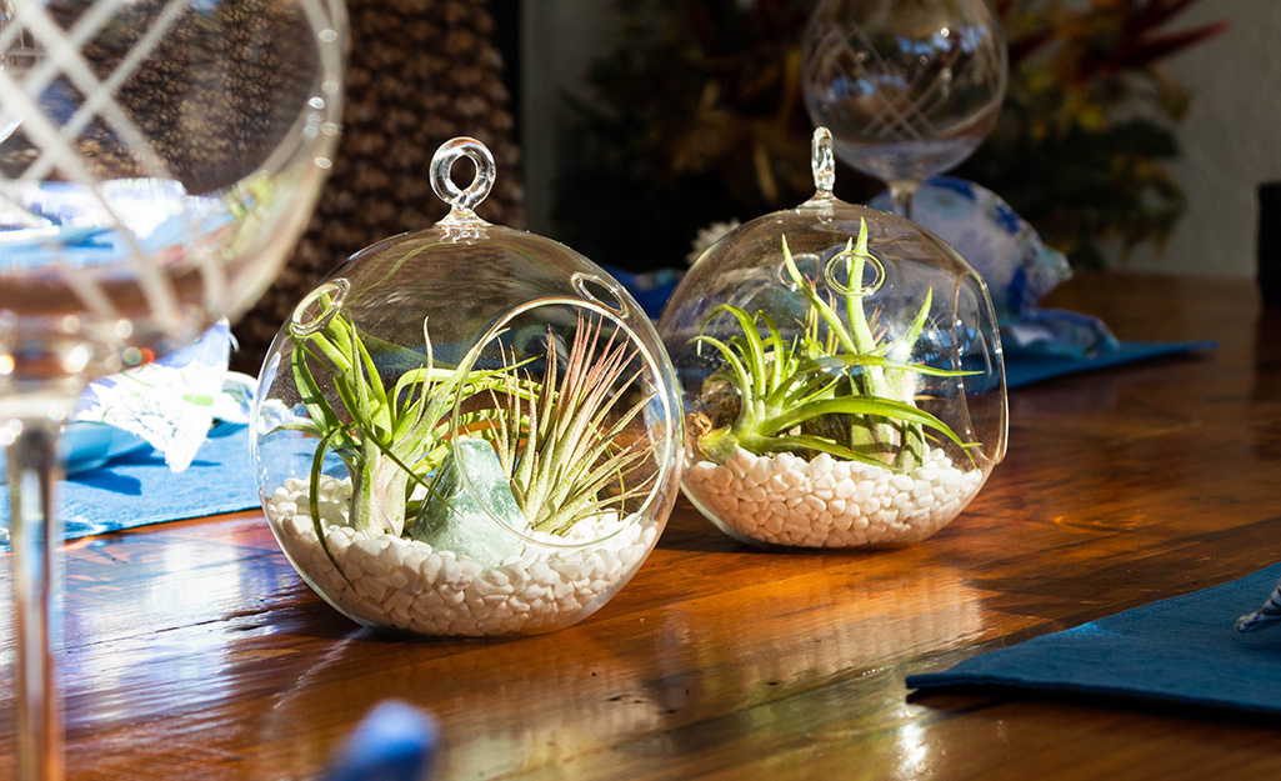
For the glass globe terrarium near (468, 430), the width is 4.8 in.
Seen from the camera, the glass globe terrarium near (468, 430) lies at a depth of 25.0 in.
